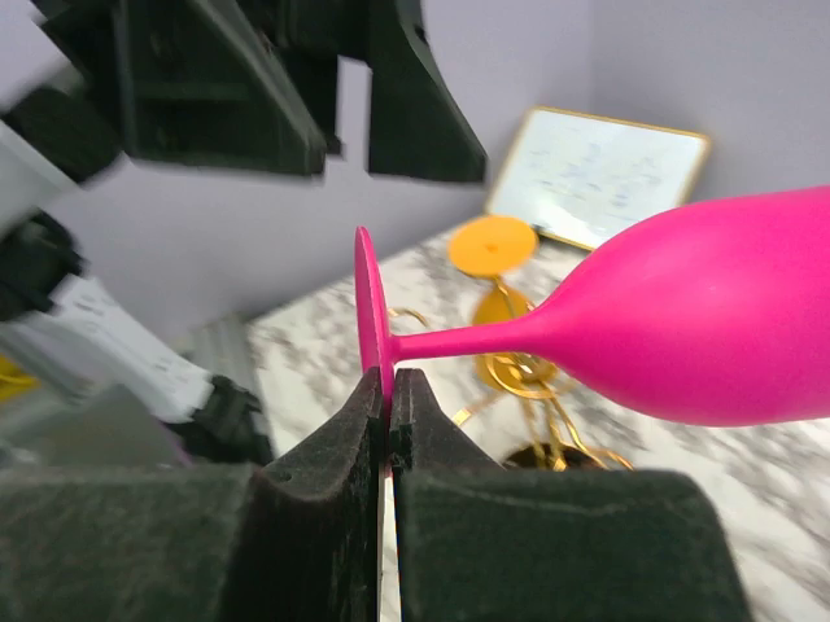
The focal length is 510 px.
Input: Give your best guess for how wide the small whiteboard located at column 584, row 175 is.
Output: 298 mm.
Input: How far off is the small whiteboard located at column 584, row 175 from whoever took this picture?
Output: 819 mm.
